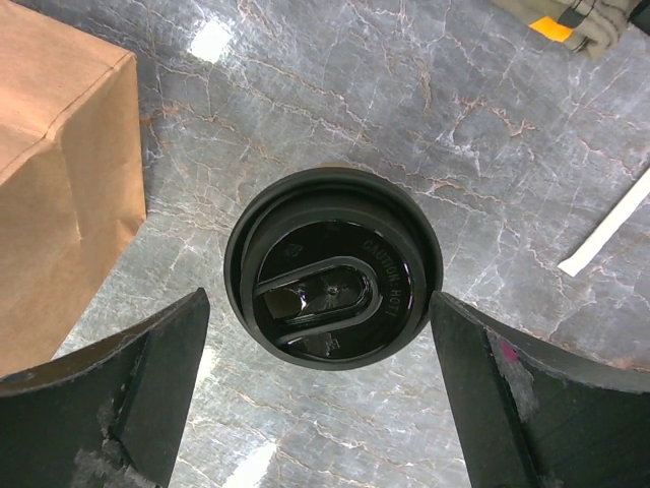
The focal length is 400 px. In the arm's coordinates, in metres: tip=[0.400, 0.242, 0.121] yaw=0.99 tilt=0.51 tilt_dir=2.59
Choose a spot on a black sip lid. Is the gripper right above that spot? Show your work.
Black sip lid: pixel (332, 268)
Going straight down, the gripper lands at: (318, 297)
Offset right in the image ≈ 0.005 m
Offset up in the image ≈ 0.012 m
Image right, in the arm's axes = (cos(yaw), sin(yaw)) = (cos(0.99), sin(0.99)) = (0.549, 0.836)
Image up, in the arm's axes = (-sin(yaw), cos(yaw)) = (-0.836, 0.549)
Move = offset right × image right + offset up × image up = 0.005 × (0.549, 0.836) + 0.012 × (-0.836, 0.549) = (-0.007, 0.011) m
New position = tip + move = (0.400, 0.242) + (-0.007, 0.011) = (0.393, 0.253) m
Length of the move = √((-0.007)² + 0.011²) = 0.013 m
Lined up (within 0.02 m)? 0.013 < 0.02, so yes
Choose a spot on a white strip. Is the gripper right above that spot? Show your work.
White strip: pixel (633, 198)
Going straight down, the gripper lands at: (318, 297)
Offset right in the image ≈ 0.188 m
Offset up in the image ≈ 0.014 m
Image right, in the arm's axes = (cos(yaw), sin(yaw)) = (cos(0.99), sin(0.99)) = (0.549, 0.836)
Image up, in the arm's axes = (-sin(yaw), cos(yaw)) = (-0.836, 0.549)
Move = offset right × image right + offset up × image up = 0.188 × (0.549, 0.836) + 0.014 × (-0.836, 0.549) = (0.092, 0.165) m
New position = tip + move = (0.400, 0.242) + (0.092, 0.165) = (0.492, 0.407) m
Length of the move = √(0.092² + 0.165²) = 0.189 m
Lined up (within 0.02 m)? 0.189 ≥ 0.02, so no
